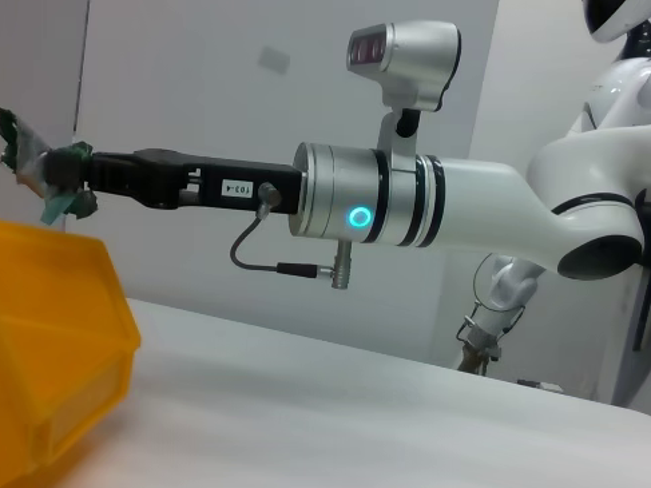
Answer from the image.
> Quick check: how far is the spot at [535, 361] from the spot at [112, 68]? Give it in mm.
~1940mm
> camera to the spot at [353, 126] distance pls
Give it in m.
It's roughly 0.801m from the lens.
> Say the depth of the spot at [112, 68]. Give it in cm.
Roughly 82.3cm.
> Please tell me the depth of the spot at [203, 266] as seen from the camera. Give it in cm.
It's about 84.4cm away.
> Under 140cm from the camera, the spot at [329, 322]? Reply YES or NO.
YES
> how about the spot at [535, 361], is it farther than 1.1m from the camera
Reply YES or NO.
YES
